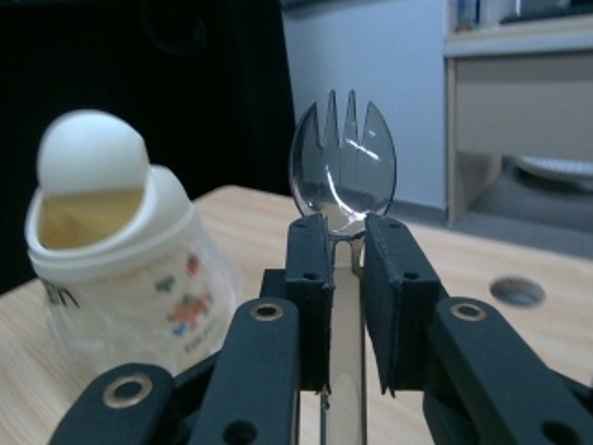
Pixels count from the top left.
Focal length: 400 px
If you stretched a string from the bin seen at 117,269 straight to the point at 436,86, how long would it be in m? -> 1.39 meters.
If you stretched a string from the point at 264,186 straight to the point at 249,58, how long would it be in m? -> 0.49 meters.
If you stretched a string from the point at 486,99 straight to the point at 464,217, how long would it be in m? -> 0.51 meters.
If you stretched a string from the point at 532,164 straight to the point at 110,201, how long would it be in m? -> 1.89 meters.
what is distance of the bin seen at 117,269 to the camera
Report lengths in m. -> 0.30 meters.
